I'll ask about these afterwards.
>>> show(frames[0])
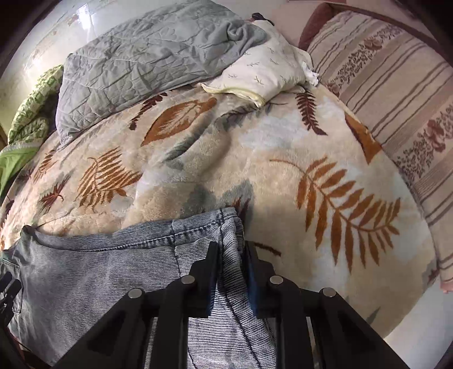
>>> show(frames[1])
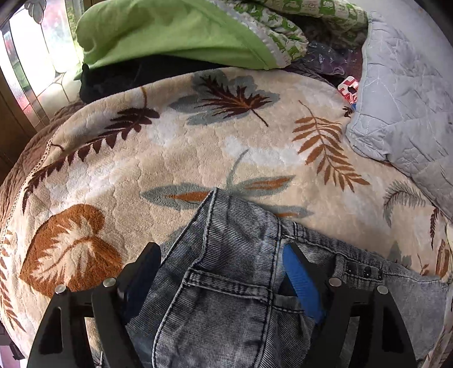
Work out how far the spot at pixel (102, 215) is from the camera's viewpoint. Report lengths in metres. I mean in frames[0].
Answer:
0.185 meters, roughly.
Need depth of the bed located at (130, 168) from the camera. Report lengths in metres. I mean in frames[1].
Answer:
Roughly 0.188 meters from the viewpoint.
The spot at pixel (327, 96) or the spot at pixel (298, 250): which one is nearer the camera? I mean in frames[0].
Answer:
The spot at pixel (298, 250) is nearer.
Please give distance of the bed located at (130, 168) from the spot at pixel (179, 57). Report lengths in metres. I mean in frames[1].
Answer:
~0.194 meters
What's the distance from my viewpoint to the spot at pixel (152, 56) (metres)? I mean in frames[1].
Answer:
0.225 meters.
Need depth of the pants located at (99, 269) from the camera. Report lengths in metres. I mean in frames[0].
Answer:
It's about 0.130 meters away.
